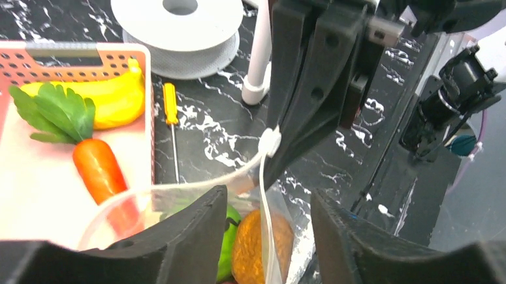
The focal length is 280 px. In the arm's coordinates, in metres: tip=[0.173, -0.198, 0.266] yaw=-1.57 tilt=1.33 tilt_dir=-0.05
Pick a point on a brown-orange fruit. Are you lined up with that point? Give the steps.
Brown-orange fruit: pixel (258, 251)
Going straight down, the gripper lands at: (246, 227)
Error right in the picture ~ 0.009 m
Error up in the picture ~ -0.018 m
Picture right, in the arm's axes = (cos(yaw), sin(yaw)) = (cos(-1.57), sin(-1.57)) = (0.001, -1.000)
Picture up, in the arm's axes = (-sin(yaw), cos(yaw)) = (1.000, 0.001)
Move = error right * picture right + error up * picture up = 0.009 * (0.001, -1.000) + (-0.018) * (1.000, 0.001) = (-0.018, -0.009) m
Goal = tip + move = (0.173, -0.198) + (-0.018, -0.009) = (0.155, -0.207) m
Distance to move = sqrt((-0.018)**2 + (-0.009)**2) = 0.02012 m
Lined up (within 0.02 m)? 0.02012 >= 0.02, so no
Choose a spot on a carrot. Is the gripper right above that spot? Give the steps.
Carrot: pixel (98, 169)
Going straight down, the gripper lands at: (246, 227)
Error right in the picture ~ -0.170 m
Error up in the picture ~ 0.086 m
Picture right, in the arm's axes = (cos(yaw), sin(yaw)) = (cos(-1.57), sin(-1.57)) = (0.001, -1.000)
Picture up, in the arm's axes = (-sin(yaw), cos(yaw)) = (1.000, 0.001)
Move = error right * picture right + error up * picture up = -0.170 * (0.001, -1.000) + 0.086 * (1.000, 0.001) = (0.086, 0.170) m
Goal = tip + move = (0.173, -0.198) + (0.086, 0.170) = (0.259, -0.028) m
Distance to move = sqrt(0.086**2 + 0.170**2) = 0.191 m
Lined up (within 0.02 m)? 0.191 >= 0.02, so no
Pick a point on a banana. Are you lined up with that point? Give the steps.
Banana: pixel (111, 98)
Going straight down, the gripper lands at: (246, 227)
Error right in the picture ~ -0.178 m
Error up in the picture ~ 0.189 m
Picture right, in the arm's axes = (cos(yaw), sin(yaw)) = (cos(-1.57), sin(-1.57)) = (0.001, -1.000)
Picture up, in the arm's axes = (-sin(yaw), cos(yaw)) = (1.000, 0.001)
Move = error right * picture right + error up * picture up = -0.178 * (0.001, -1.000) + 0.189 * (1.000, 0.001) = (0.189, 0.178) m
Goal = tip + move = (0.173, -0.198) + (0.189, 0.178) = (0.362, -0.020) m
Distance to move = sqrt(0.189**2 + 0.178**2) = 0.260 m
Lined up (within 0.02 m)? 0.260 >= 0.02, so no
